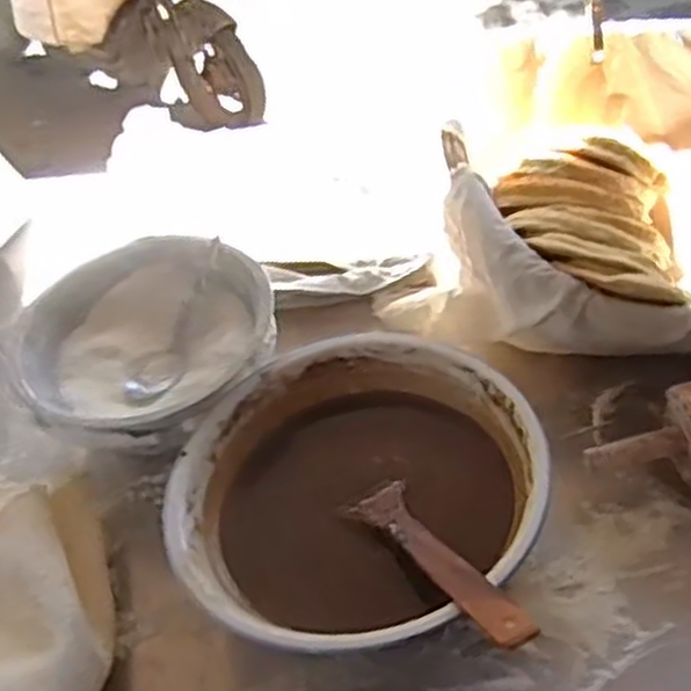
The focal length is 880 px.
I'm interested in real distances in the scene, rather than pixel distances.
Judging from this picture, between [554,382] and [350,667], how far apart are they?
0.933 feet

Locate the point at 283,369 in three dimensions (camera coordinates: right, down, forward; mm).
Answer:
(-41, 18, 683)

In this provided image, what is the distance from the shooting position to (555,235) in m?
0.678

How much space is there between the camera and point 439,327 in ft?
2.565

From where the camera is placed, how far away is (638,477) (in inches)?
26.40

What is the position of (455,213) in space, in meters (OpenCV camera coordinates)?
(0.093, -0.109, 0.728)

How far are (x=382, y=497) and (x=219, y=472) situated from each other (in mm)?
115

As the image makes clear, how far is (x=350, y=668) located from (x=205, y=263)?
33.5 cm

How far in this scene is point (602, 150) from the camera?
771 millimetres

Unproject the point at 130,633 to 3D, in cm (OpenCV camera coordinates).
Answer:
(-14.1, 19.9, 65.6)

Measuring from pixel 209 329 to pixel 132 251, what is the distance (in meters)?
0.094

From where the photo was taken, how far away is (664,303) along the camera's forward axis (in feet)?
2.090

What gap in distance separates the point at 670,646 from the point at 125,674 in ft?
1.207

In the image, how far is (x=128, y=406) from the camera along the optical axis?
0.710 metres

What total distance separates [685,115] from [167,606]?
2.437 feet

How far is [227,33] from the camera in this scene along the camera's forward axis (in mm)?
2468

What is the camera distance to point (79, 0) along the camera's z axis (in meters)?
2.463

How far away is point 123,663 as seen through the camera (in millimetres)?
640
